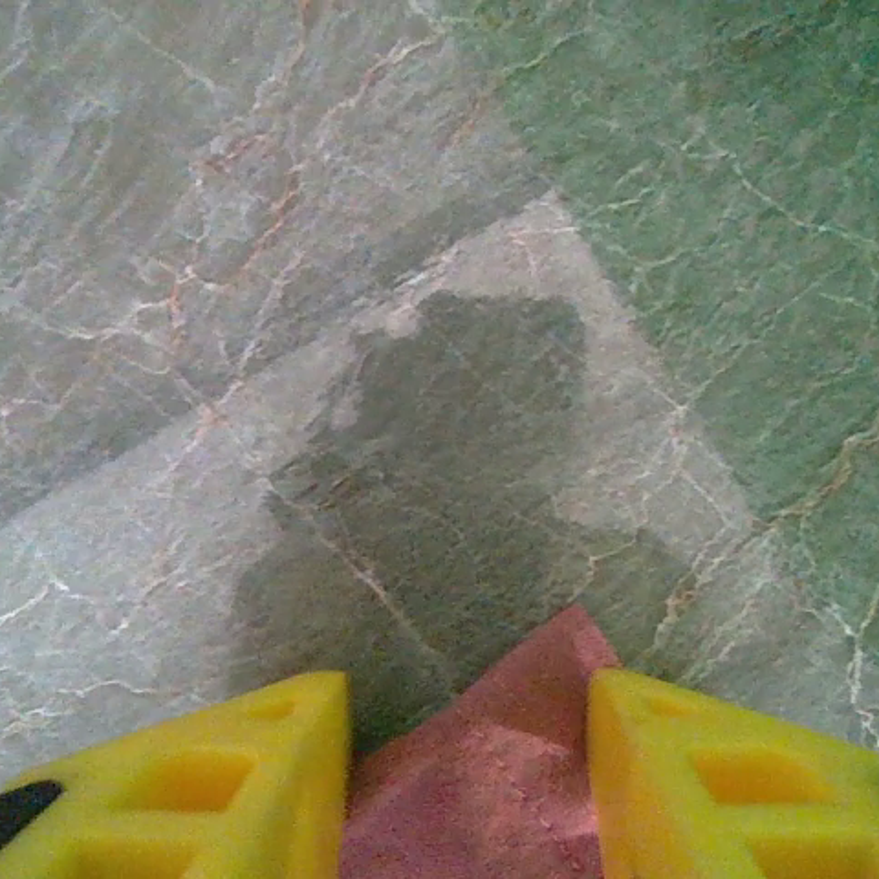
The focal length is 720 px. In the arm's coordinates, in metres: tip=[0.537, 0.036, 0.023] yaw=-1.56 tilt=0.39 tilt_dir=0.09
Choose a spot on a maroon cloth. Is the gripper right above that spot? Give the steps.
Maroon cloth: pixel (478, 795)
Going straight down, the gripper lands at: (470, 700)
Gap right in the image ≈ 0.002 m
Gap up in the image ≈ -0.013 m
Image right, in the arm's axes = (cos(yaw), sin(yaw)) = (cos(-1.56), sin(-1.56)) = (0.011, -1.000)
Image up, in the arm's axes = (-sin(yaw), cos(yaw)) = (1.000, 0.011)
Move = gap right × image right + gap up × image up = 0.002 × (0.011, -1.000) + (-0.013) × (1.000, 0.011) = (-0.013, -0.002) m
Target = tip + move = (0.537, 0.036) + (-0.013, -0.002) = (0.524, 0.034) m
Length of the move = √((-0.013)² + (-0.002)²) = 0.013 m
Lined up (within 0.02 m)? 0.013 < 0.02, so yes
